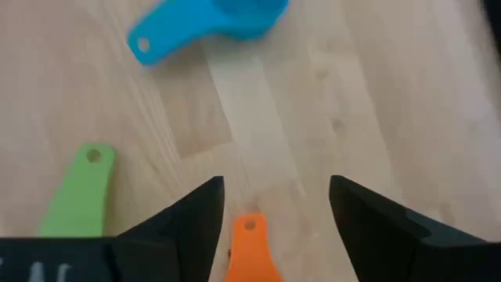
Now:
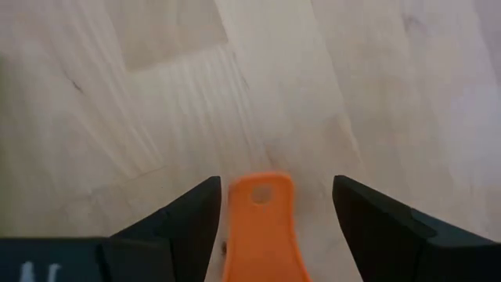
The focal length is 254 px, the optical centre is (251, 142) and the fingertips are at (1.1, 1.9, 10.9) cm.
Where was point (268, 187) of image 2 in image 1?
[253, 221]
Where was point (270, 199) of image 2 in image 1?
[255, 228]
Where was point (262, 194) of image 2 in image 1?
[250, 225]
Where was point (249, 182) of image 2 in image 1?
[243, 219]
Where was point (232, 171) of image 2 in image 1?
[234, 212]
